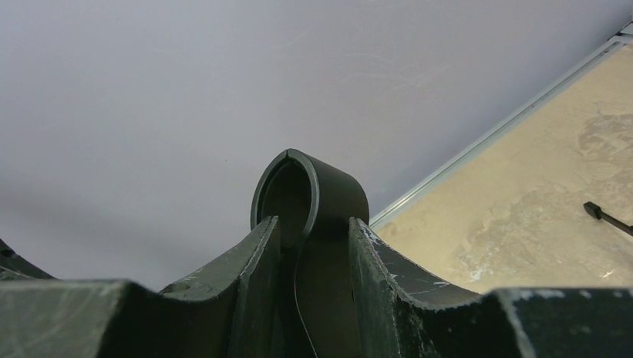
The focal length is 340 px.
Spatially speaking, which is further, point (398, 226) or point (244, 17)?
point (398, 226)

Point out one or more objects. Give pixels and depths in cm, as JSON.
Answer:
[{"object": "black clip", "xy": [324, 196], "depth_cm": 13.9}]

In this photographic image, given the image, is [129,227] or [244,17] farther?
[129,227]

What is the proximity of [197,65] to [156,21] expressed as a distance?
6.2 centimetres

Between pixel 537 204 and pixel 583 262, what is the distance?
88mm

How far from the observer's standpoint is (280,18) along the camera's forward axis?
409mm

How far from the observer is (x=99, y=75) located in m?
0.387

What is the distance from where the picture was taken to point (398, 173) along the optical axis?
58.0 cm

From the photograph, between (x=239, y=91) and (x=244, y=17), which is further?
(x=239, y=91)

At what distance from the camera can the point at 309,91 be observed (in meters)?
0.466

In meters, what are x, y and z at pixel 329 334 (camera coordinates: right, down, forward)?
(0.005, 0.061, 0.130)

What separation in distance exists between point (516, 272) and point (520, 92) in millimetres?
329

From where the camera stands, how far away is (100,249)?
50.2 cm

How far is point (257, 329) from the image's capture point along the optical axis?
0.298 ft

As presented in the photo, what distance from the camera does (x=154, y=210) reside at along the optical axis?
49.3cm

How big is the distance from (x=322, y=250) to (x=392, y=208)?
0.461 metres

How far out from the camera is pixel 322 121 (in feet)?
1.622

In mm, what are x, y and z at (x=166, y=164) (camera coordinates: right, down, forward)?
(-208, -20, 463)
